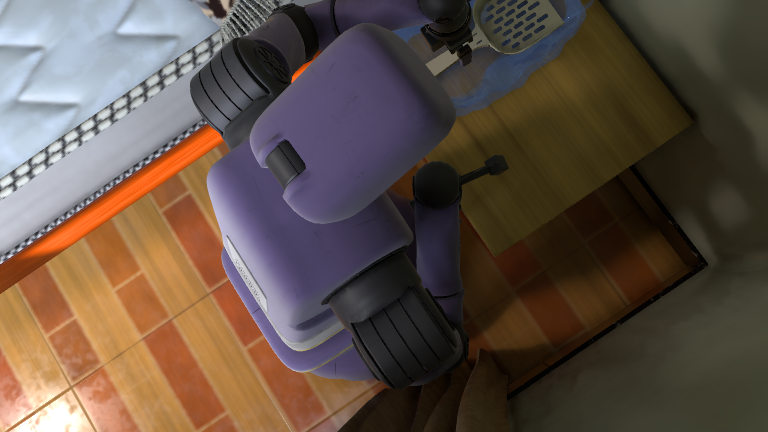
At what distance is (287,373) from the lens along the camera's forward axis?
1.588 meters

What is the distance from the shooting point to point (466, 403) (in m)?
1.018

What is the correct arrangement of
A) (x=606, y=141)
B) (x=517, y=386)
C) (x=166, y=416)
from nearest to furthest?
(x=606, y=141) < (x=517, y=386) < (x=166, y=416)

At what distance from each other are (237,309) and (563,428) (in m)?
0.890

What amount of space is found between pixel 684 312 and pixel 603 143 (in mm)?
334

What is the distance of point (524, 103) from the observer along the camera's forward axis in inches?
44.36

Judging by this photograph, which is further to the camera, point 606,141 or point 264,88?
point 606,141

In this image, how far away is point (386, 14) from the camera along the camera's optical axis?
90.8cm

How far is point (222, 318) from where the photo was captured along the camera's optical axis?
1.619 metres

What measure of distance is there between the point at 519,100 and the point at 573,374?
20.71 inches

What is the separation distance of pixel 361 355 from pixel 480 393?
50.8 centimetres

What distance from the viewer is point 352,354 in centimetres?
138.0

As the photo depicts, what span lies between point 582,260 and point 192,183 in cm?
95.3

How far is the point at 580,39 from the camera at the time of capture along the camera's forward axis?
113.1 cm

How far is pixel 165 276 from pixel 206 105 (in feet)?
3.334

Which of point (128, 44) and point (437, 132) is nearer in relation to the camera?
point (437, 132)

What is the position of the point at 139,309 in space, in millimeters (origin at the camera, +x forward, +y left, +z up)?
(1642, 593, -227)

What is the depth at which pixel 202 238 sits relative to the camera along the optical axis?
164.9cm

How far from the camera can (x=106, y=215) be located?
1.463m

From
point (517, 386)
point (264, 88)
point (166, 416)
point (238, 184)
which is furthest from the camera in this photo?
point (166, 416)

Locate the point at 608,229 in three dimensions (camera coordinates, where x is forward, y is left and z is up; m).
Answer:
(1.557, -0.517, -0.031)

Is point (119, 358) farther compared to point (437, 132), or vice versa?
point (119, 358)

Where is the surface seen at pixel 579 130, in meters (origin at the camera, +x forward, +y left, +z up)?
(1.112, -0.321, 0.140)
